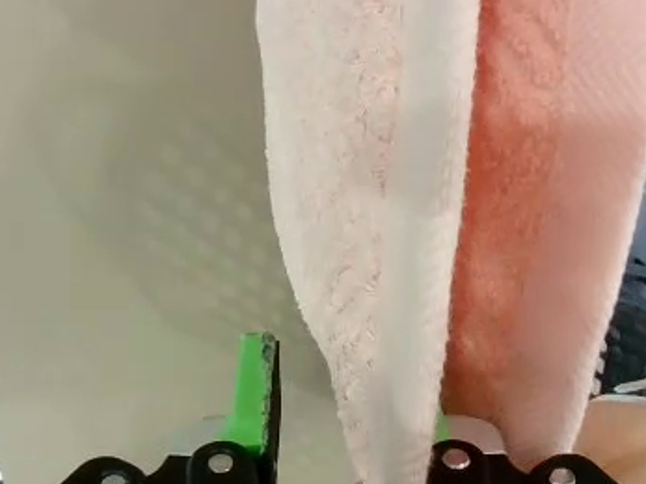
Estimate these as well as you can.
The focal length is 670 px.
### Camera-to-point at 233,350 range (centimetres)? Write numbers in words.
fifty-six centimetres

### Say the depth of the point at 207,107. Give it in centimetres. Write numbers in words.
forty-nine centimetres

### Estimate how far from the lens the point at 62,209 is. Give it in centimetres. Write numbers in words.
fifty centimetres

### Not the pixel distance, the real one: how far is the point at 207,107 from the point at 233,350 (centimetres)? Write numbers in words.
twenty centimetres

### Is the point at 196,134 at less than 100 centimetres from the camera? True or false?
true

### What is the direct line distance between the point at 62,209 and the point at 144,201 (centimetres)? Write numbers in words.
seven centimetres

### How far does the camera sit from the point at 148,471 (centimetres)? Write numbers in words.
fifty-eight centimetres

